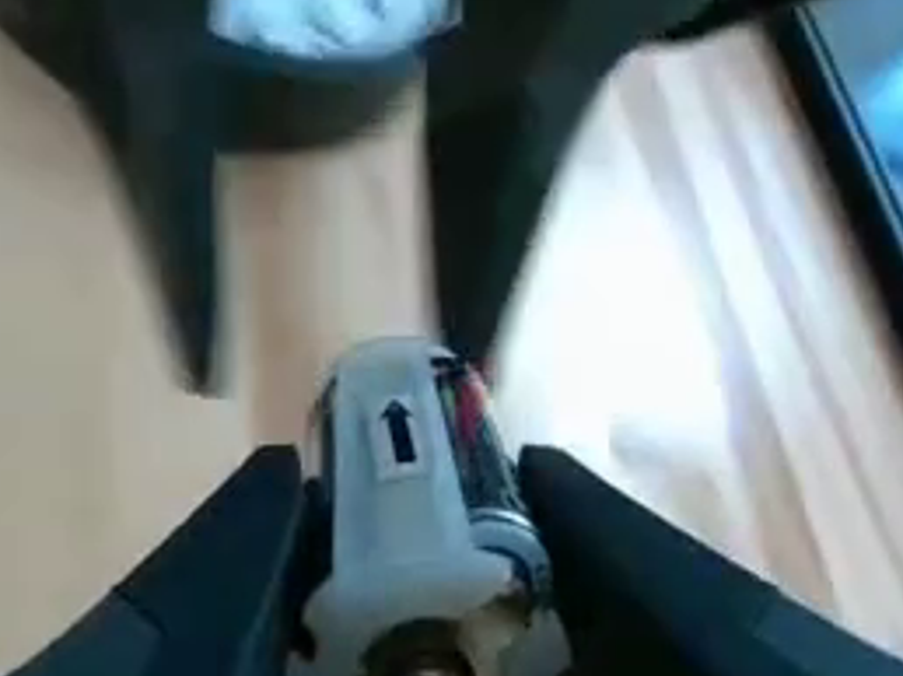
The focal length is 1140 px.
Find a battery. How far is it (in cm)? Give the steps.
Pixel: (414, 558)
Opposite edges: (328, 560), (551, 583)
Apparent size = √((551 - 328)² + (583 - 560)²) = 224 px
Actual size ≈ 1.6 cm
Depth = focal length · actual size / apparent size = 1140 · 1.6 / 224 = 8.1 cm
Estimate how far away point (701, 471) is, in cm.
41.9
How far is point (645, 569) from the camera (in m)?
0.08
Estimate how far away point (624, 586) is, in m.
0.08
